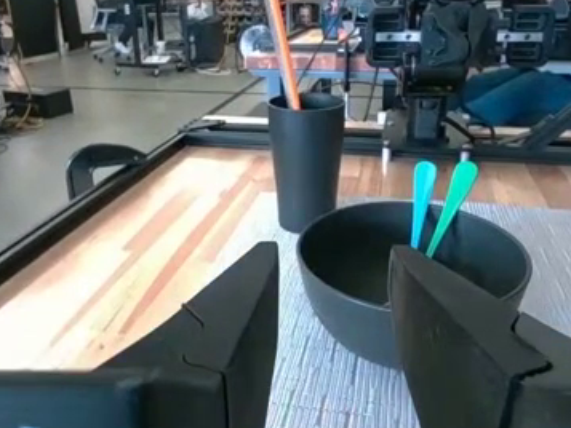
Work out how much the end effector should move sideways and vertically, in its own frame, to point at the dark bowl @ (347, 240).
Move 2.9 centimetres to the right and 12.7 centimetres down.
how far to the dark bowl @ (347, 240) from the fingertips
Looks like 30.1 centimetres.
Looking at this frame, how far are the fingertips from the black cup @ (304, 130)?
That's about 38.3 centimetres.
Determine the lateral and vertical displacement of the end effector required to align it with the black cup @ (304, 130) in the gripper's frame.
To line the gripper up with the black cup @ (304, 130) in its own frame, it should move 0.4 centimetres to the left and 6.5 centimetres down.
